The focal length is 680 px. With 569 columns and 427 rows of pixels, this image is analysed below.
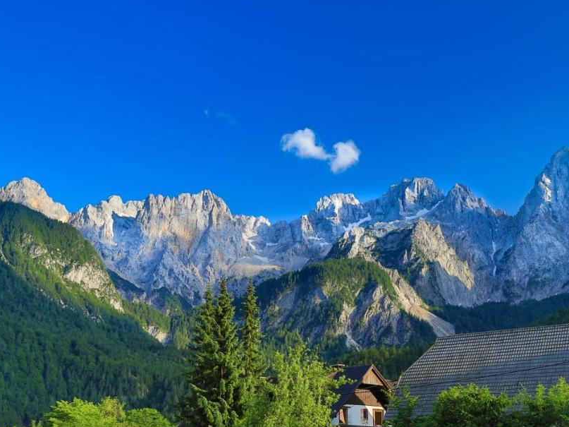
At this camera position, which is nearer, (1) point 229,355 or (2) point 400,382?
(1) point 229,355

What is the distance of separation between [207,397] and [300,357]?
1171 cm

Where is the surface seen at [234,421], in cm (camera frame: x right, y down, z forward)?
(-324, 1356, 4406)

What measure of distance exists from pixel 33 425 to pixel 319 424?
32915mm

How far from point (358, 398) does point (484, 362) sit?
13636 mm

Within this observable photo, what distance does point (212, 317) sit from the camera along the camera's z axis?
48.6 metres

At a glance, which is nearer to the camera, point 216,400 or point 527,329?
point 216,400

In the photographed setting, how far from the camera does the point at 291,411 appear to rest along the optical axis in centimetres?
3336

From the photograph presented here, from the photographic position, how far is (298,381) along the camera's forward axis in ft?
112

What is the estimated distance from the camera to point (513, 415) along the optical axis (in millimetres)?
34304

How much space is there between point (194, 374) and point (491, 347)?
2433 cm

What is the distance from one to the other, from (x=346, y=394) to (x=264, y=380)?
22.1 meters

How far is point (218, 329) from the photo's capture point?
158 ft

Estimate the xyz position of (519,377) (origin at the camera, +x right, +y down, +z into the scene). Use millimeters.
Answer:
(17493, 12271, 49435)

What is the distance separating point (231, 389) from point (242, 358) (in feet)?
10.4

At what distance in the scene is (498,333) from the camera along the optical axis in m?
56.7

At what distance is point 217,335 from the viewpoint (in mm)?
48202

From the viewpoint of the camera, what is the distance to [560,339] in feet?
168

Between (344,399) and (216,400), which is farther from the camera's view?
(344,399)

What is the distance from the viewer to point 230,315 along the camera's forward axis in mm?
49652

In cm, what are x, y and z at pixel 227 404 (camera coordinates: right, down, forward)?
(-377, 1265, 4495)
